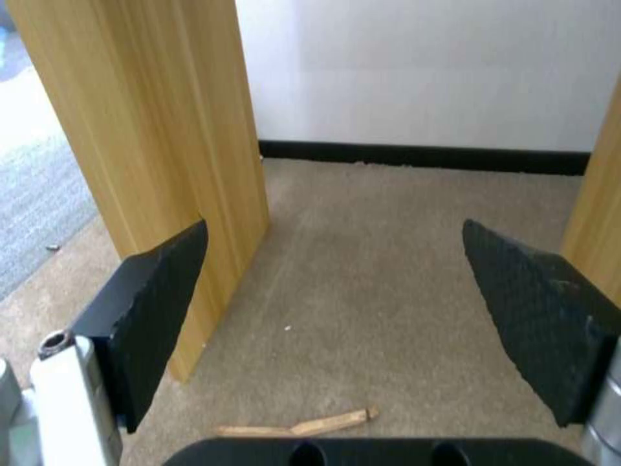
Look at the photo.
Query: Is the surface at 231,213 nearer the camera than the surface at 272,203, or is it the reverse?
1: the surface at 272,203 2: the surface at 231,213
Result: 2: the surface at 231,213
Query: Compute the depth of the surface at 252,23 in camera coordinates.
1: 43.1 centimetres 2: 62.3 centimetres 3: 90.3 centimetres 4: 130.7 centimetres
Result: 3: 90.3 centimetres
Query: Is the surface at 560,65 more than 120 centimetres from where the picture was taken?
1: No 2: Yes
Result: 1: No
